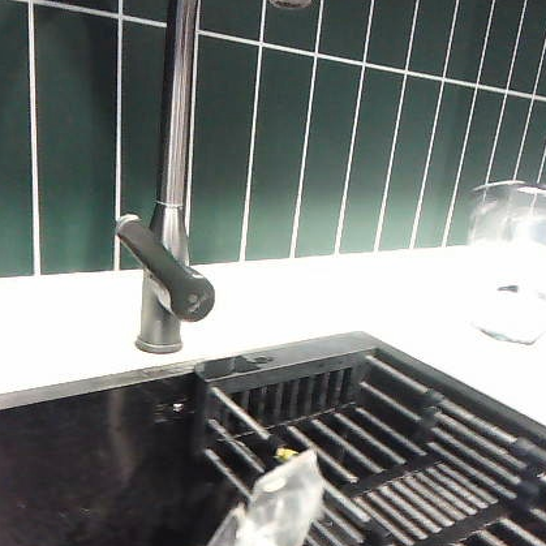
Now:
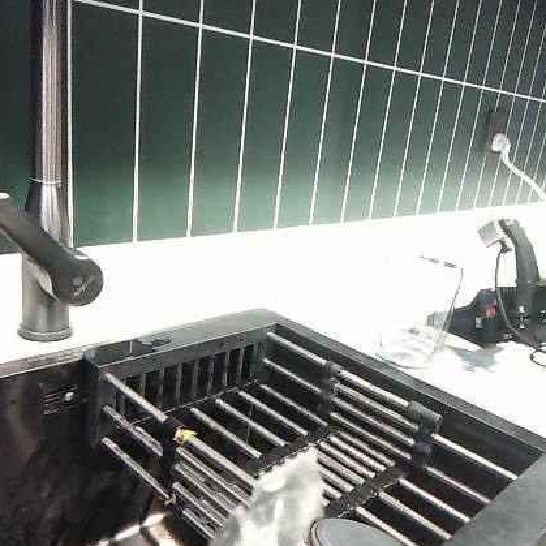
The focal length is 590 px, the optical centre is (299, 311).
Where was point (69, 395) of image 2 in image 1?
[178, 406]
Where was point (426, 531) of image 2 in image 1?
out of view
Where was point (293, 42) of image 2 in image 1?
[405, 68]
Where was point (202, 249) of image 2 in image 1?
[305, 270]
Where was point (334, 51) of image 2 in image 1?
[445, 76]
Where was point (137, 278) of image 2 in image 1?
[242, 296]
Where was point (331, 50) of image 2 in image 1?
[442, 74]
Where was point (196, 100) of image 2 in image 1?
[307, 127]
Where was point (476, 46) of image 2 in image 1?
out of view
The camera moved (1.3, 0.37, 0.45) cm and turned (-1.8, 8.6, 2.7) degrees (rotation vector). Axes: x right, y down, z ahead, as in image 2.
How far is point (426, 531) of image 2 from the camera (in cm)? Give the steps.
Same point in image 1: out of view, so can't triangulate
Estimated depth ≈ 47.2 cm
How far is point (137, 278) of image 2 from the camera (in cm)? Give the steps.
Same point in image 1: (242, 296)
Lens distortion: small
With the camera's turn undone = (242, 296) rotated by (1.8, -8.6, -2.7) degrees = (149, 282)
Disparity in x = 149 - 137 = 12 px
Pixels from centre = 149 - 299 = -150 px
Depth = (focal length × move right - pixels from centre × move ahead) / disparity = (590 × 1.3 - (-150) × 0.45) / 12 = (767 - (-67.5)) / 12 = 834.5 / 12 = 69.5 cm
